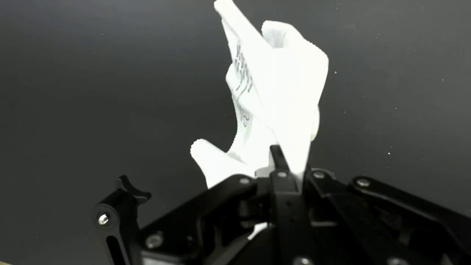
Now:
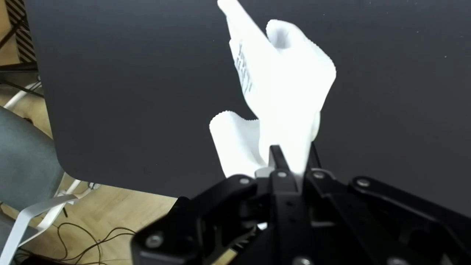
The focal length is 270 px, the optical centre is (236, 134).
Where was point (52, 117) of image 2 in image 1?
out of view
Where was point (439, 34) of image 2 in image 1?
[329, 151]
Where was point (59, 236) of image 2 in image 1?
out of view
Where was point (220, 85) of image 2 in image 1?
[119, 163]
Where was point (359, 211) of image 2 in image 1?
on the gripper
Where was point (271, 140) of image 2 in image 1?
moved
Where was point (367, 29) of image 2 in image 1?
hidden
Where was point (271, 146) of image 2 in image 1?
moved
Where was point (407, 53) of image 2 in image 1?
hidden
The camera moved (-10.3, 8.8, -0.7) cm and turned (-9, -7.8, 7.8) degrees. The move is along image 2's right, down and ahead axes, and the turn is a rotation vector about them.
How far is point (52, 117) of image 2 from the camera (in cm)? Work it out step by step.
In image 1: out of view, so can't triangulate
Estimated depth ≈ 61.0 cm
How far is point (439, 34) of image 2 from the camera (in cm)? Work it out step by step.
In image 1: (329, 151)
Lens distortion: small
Corrected for the turn = (329, 151) rotated by (9, 7.8, -7.8) degrees = (372, 92)
Parallax in x = 372 − 439 = -67 px
Pixels from centre = 372 − 236 = 136 px
Depth = (focal length × move right − pixels from centre × move ahead) ÷ parallax = (270 × (-10.3) − 136 × (-0.7)) ÷ (-67) = (-2781 − (-95.2)) ÷ (-67) = -2685.8 ÷ (-67) = 40.1 cm
